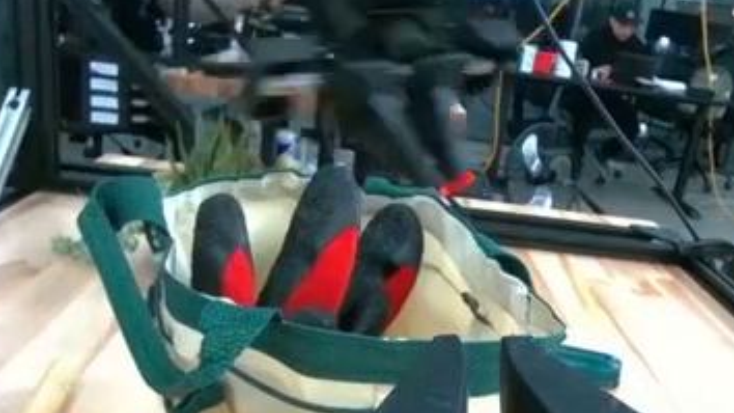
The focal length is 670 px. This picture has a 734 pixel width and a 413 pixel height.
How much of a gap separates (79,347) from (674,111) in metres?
4.31

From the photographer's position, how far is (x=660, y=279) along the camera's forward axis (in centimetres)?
70.7

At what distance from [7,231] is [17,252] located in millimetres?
50

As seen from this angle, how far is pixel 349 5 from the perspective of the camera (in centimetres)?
40.7

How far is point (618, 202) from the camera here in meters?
4.09

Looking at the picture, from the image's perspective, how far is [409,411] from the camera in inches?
2.99

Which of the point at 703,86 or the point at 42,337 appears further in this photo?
the point at 703,86

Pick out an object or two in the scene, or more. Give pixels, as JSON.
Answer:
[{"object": "red-and-black glove", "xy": [322, 245]}]

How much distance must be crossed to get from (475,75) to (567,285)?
30.0 centimetres

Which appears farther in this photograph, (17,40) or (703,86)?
(703,86)

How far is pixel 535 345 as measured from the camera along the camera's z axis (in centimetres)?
9.9

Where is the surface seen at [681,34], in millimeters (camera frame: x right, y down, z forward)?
(2067, -1132, 4355)

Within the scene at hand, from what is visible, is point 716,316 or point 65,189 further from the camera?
point 65,189

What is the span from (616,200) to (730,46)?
4.400 feet

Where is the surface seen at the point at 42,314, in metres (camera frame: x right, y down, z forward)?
(-0.230, 0.078, 0.500)

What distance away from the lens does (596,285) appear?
0.67 m

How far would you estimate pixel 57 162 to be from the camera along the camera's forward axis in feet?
2.49

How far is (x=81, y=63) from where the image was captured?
746mm
